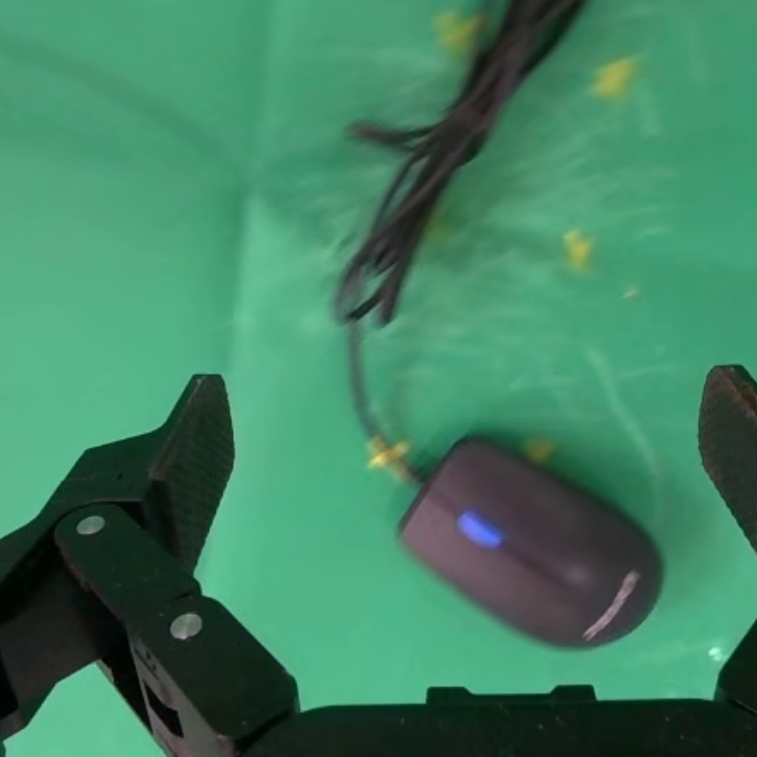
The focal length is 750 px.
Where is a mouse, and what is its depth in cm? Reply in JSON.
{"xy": [546, 555], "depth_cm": 29.0}
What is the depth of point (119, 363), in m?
0.264
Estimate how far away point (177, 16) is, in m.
0.232
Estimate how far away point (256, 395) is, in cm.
27.6
